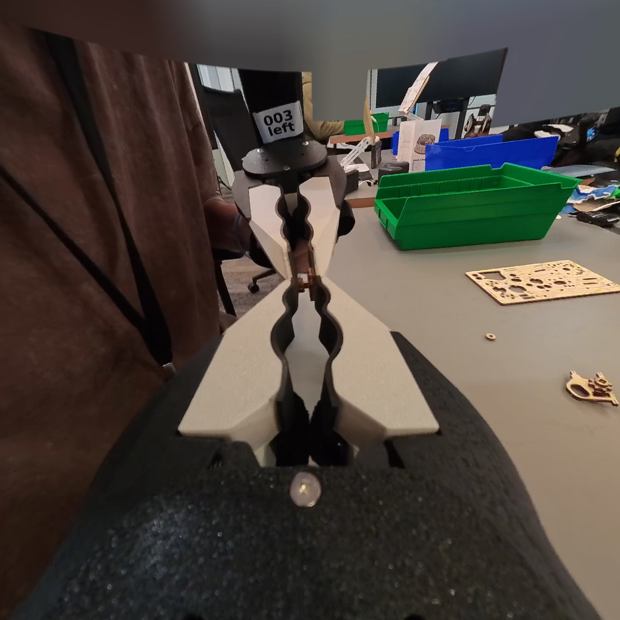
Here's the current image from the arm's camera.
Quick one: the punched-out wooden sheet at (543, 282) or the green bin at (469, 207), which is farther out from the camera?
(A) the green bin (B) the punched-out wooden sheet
(A) the green bin
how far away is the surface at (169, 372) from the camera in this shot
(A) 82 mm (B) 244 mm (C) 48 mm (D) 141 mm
(B) 244 mm
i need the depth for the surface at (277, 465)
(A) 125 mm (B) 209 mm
(B) 209 mm
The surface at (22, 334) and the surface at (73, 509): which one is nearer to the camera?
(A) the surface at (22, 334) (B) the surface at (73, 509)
(A) the surface at (22, 334)
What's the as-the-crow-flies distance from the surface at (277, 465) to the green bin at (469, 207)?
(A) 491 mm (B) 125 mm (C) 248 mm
(A) 491 mm
